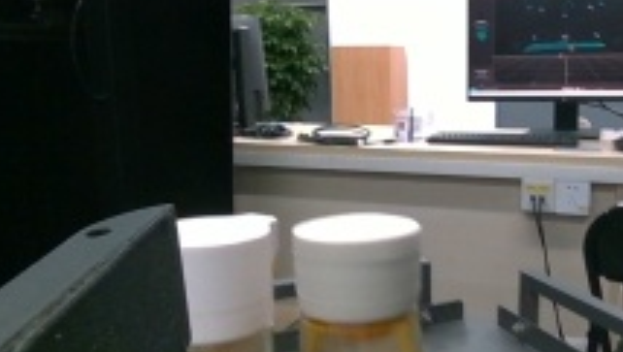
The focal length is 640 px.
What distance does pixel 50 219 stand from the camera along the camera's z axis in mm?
1721

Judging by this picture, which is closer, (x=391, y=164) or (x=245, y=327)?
(x=245, y=327)

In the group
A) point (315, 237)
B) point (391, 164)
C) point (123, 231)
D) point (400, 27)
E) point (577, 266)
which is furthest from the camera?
point (400, 27)

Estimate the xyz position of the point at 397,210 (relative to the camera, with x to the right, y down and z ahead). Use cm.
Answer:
(24.3, 9.7, 176.2)

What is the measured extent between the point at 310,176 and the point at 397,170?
0.272 metres

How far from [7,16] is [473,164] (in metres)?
1.160

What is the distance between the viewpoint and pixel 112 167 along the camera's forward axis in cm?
167.1

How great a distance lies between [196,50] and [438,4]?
8.645 feet

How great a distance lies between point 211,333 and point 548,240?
1.421 meters

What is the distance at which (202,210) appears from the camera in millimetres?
1693

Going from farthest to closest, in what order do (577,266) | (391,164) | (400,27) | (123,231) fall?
(400,27)
(391,164)
(577,266)
(123,231)

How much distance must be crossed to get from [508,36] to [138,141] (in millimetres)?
1088

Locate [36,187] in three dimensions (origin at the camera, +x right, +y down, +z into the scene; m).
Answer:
(-0.659, 0.029, 1.699)

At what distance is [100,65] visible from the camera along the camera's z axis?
5.346 feet

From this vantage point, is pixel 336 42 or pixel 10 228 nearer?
pixel 10 228

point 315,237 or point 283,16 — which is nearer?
point 315,237

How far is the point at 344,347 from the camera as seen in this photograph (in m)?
0.272

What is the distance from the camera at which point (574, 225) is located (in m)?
1.523

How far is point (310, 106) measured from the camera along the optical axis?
434.9 centimetres

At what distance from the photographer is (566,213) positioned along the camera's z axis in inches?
59.97

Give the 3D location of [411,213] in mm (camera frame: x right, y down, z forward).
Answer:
(281, 105, 1744)

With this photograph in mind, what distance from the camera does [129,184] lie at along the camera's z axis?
1.684 meters

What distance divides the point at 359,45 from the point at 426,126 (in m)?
2.358
